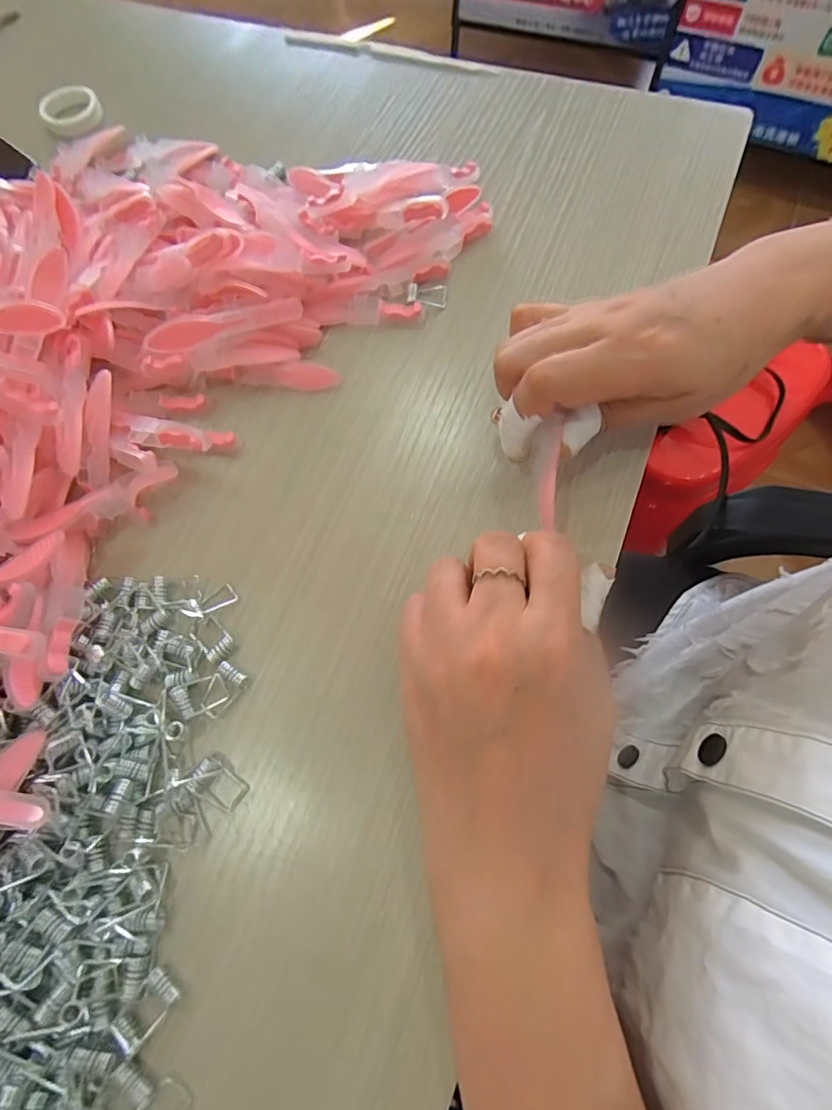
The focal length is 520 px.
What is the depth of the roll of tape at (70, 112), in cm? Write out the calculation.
Edges: (38, 112), (103, 112)
True size: about 4.7 cm
Apparent size = 103 - 38 = 65 px
Distance from the camera = focal length * true size / apparent size = 520 * 4.7 / 65 = 37.6 cm
